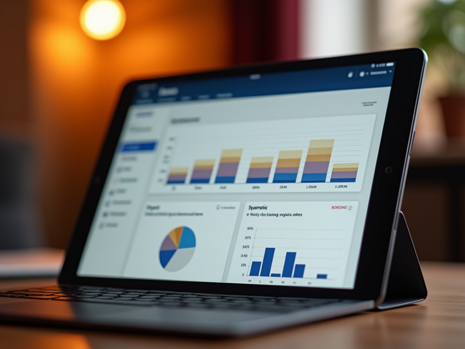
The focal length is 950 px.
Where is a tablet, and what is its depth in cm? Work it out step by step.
Pixel: (254, 180)
Opposite edges: (73, 236), (413, 132)
Apparent size = sqrt((413 - 73)^2 + (236 - 132)^2) = 356 px
Actual size ≈ 24.3 cm
Depth = focal length * actual size / apparent size = 950 * 24.3 / 356 = 64.8 cm
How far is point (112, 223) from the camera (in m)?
0.70
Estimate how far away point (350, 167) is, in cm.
61.8
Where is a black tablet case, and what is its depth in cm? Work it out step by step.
Pixel: (404, 272)
Opposite edges: (403, 213), (403, 305)
Apparent size = 305 - 213 = 92 px
Actual size ≈ 6.1 cm
Depth = focal length * actual size / apparent size = 950 * 6.1 / 92 = 63.0 cm
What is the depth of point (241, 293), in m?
0.61
